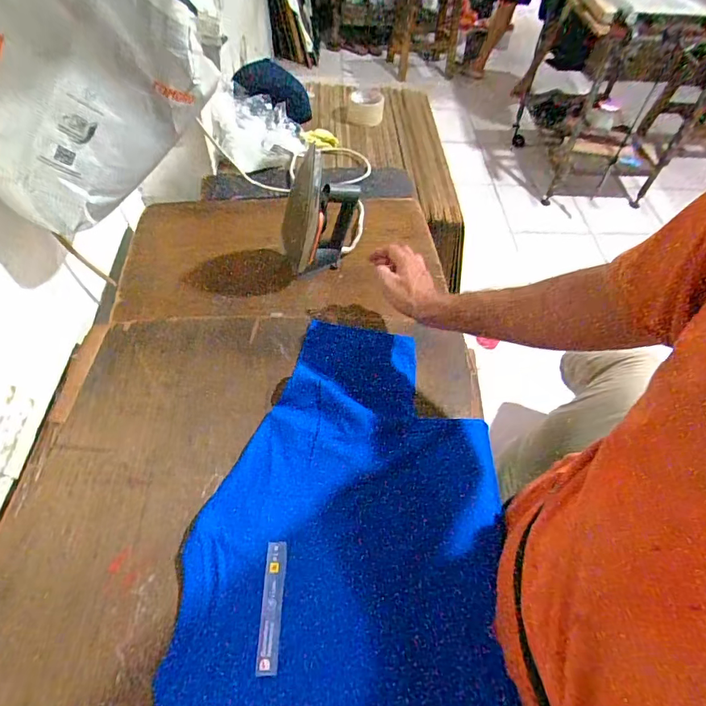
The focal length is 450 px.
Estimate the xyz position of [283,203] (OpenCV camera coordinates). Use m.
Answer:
(-0.143, -0.308, 0.915)

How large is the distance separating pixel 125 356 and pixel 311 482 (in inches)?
14.26

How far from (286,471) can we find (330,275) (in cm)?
35.8

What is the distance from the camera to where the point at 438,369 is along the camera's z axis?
2.288ft

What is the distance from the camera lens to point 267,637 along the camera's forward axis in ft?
1.576

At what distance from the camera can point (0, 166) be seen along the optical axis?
497 mm

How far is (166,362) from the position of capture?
2.262 feet

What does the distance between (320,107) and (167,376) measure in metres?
0.800

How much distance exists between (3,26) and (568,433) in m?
1.159

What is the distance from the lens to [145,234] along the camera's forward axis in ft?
2.764

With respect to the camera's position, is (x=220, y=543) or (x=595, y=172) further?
(x=595, y=172)

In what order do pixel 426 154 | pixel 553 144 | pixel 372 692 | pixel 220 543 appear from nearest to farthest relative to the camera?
pixel 372 692
pixel 220 543
pixel 426 154
pixel 553 144

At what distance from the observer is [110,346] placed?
71.7 centimetres

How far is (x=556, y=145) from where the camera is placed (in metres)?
2.175

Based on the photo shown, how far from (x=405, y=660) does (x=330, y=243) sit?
621 millimetres

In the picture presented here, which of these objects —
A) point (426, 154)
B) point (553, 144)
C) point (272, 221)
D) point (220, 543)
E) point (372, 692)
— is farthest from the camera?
point (553, 144)

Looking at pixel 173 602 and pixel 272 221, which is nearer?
pixel 173 602

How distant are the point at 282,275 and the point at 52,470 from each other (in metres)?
0.446

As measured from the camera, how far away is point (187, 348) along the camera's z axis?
0.707 m

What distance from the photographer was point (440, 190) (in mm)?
1016

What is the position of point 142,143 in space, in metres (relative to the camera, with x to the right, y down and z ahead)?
(-0.244, -0.243, 0.518)

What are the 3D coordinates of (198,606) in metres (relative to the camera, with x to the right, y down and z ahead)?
(-0.176, 0.290, 0.509)

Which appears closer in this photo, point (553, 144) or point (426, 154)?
point (426, 154)
